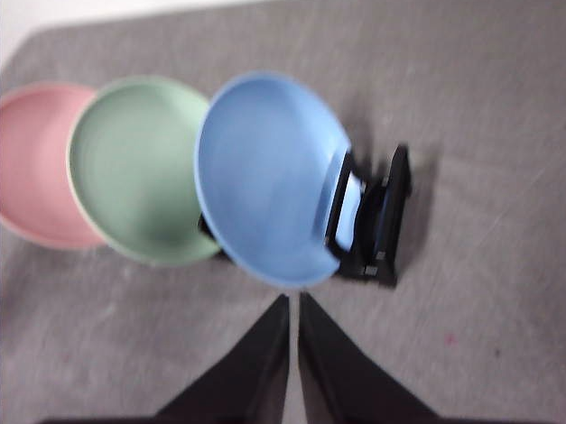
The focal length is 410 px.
Order pixel <45, 271> and pixel <57, 47> by distance to the camera: which is closest? Return JSON.
=> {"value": "pixel <45, 271>"}
Order pixel <427, 394> and pixel <34, 139> by distance to the camera: which is closest? Return JSON.
=> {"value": "pixel <427, 394>"}
Order pixel <479, 151> and pixel <420, 57> by distance to the camera: which is closest? Return JSON.
=> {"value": "pixel <479, 151>"}
Depth to pixel <460, 297>, please. [m] Round it. Return JSON.
=> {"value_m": 0.37}
